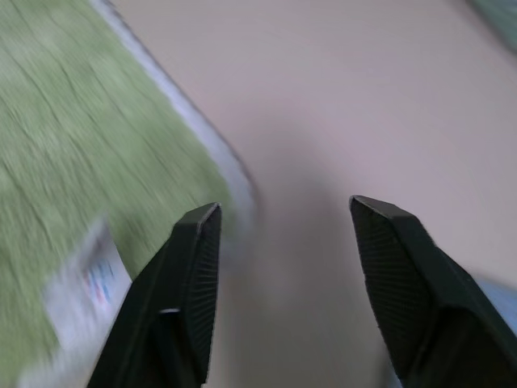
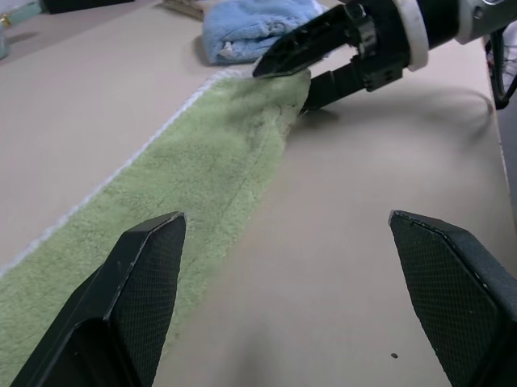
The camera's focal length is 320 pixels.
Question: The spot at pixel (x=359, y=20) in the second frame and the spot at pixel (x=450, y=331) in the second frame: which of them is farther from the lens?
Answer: spot at pixel (x=359, y=20) in the second frame

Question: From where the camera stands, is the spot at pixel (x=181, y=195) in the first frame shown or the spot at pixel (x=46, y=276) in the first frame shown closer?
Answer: spot at pixel (x=46, y=276) in the first frame shown

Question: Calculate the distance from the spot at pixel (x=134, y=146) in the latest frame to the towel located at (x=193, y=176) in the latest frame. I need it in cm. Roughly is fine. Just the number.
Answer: 7

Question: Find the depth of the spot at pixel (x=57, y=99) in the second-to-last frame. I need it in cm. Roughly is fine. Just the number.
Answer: 14

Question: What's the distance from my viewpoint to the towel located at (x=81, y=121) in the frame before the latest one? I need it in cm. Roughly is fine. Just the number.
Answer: 14

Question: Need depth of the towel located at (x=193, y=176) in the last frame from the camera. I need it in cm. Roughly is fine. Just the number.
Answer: 22

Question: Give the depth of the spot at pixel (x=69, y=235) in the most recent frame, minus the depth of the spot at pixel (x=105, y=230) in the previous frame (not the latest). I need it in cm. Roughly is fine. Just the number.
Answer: 7

